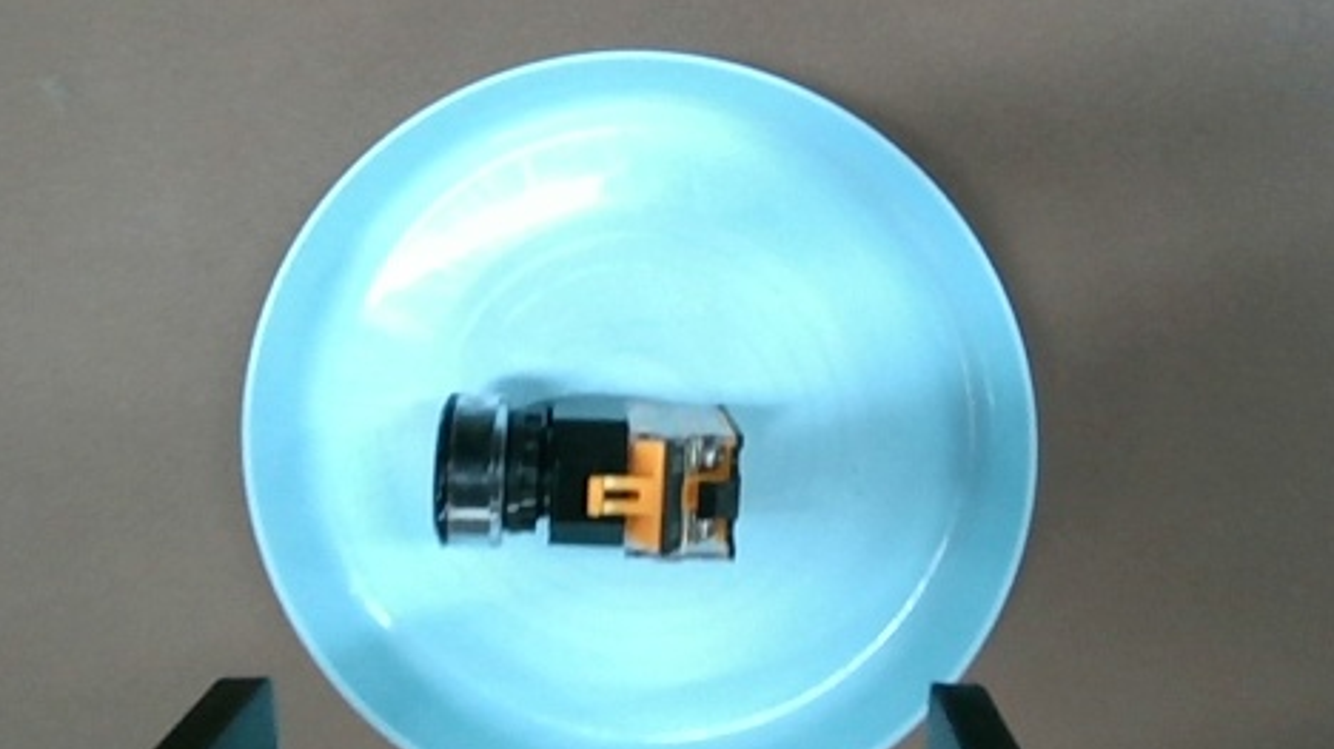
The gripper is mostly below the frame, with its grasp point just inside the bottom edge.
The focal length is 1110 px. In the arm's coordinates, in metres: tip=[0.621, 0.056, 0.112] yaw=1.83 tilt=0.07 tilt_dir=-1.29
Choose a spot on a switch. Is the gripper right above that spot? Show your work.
Switch: pixel (588, 482)
Where the gripper would land: (649, 571)
Gap right in the image: about -0.013 m
Gap up in the image: about 0.022 m
Image right, in the arm's axes = (cos(yaw), sin(yaw)) = (cos(1.83), sin(1.83)) = (-0.256, 0.967)
Image up, in the arm's axes = (-sin(yaw), cos(yaw)) = (-0.967, -0.256)
Move = gap right * image right + gap up * image up = -0.013 * (-0.256, 0.967) + 0.022 * (-0.967, -0.256) = (-0.018, -0.018) m
Target = tip + move = (0.621, 0.056) + (-0.018, -0.018) = (0.603, 0.038) m
Length of the move = sqrt((-0.018)^2 + (-0.018)^2) = 0.025 m
Lined up (within 0.02 m)? 0.025 >= 0.02, so no
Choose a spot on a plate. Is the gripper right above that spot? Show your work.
Plate: pixel (893, 286)
Where the gripper would land: (649, 571)
Gap right in the image: about 0.056 m
Gap up in the image: about 0.062 m
Image right, in the arm's axes = (cos(yaw), sin(yaw)) = (cos(1.83), sin(1.83)) = (-0.256, 0.967)
Image up, in the arm's axes = (-sin(yaw), cos(yaw)) = (-0.967, -0.256)
Move = gap right * image right + gap up * image up = 0.056 * (-0.256, 0.967) + 0.062 * (-0.967, -0.256) = (-0.074, 0.038) m
Target = tip + move = (0.621, 0.056) + (-0.074, 0.038) = (0.547, 0.094) m
Length of the move = sqrt((-0.074)^2 + 0.038^2) = 0.083 m
Lined up (within 0.02 m)? 0.083 >= 0.02, so no
